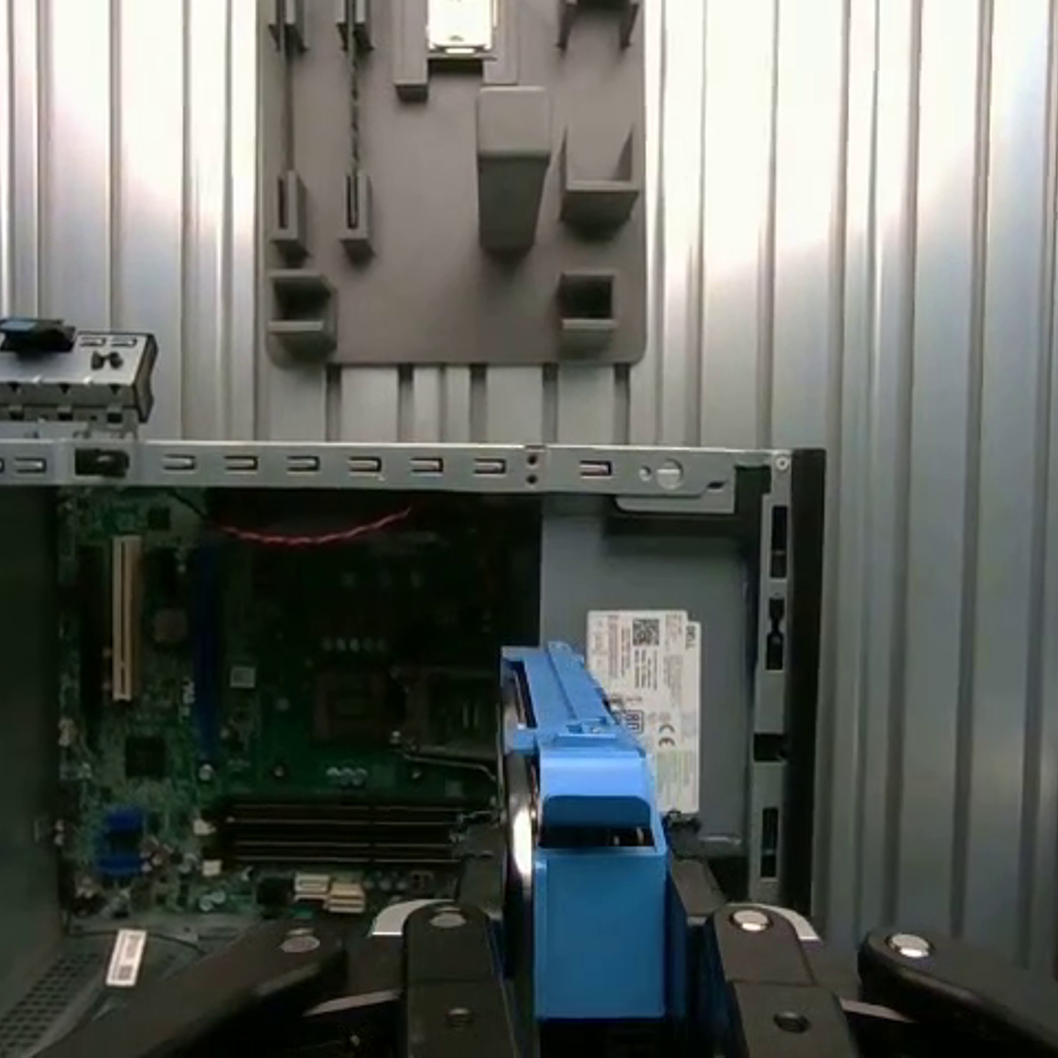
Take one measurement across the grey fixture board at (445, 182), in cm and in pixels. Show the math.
Physical span ≈ 19.7 cm
Edge pixels: (263, 182), (642, 182)
Span in pixels = 642 − 263 = 379 px
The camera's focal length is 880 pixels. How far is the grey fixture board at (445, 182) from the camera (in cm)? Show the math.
Distance = focal length × physical span ÷ span in pixels = 880 × 19.7 ÷ 379 = 45.7 cm
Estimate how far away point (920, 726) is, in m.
0.486
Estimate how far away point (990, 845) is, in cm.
48.9
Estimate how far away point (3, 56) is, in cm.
46.7
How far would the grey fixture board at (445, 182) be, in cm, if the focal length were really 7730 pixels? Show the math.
Distance = focal length × physical span ÷ span in pixels = 7730 × 19.7 ÷ 379 = 401.8 cm
